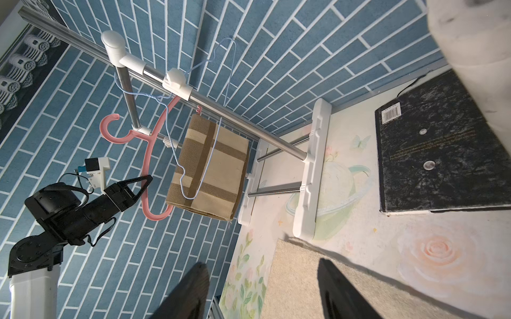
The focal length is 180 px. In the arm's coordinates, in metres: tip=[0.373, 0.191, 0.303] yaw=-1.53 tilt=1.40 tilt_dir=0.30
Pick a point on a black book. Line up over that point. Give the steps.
Black book: pixel (444, 161)
Where the gripper would land: below the image
Error right in the image ≈ 0.087 m
Error up in the image ≈ 0.163 m
Image right, in the arm's axes = (cos(yaw), sin(yaw)) = (cos(-1.53), sin(-1.53)) = (0.041, -0.999)
Image up, in the arm's axes = (-sin(yaw), cos(yaw)) = (0.999, 0.041)
Move = error right × image right + error up × image up = 0.087 × (0.041, -0.999) + 0.163 × (0.999, 0.041) = (0.166, -0.080) m
Target = tip + move = (0.373, 0.191) + (0.166, -0.080) = (0.539, 0.111) m
Length of the move = √(0.166² + (-0.080)²) = 0.184 m
Lined up already (within 0.02 m)? 0.184 ≥ 0.02, so no
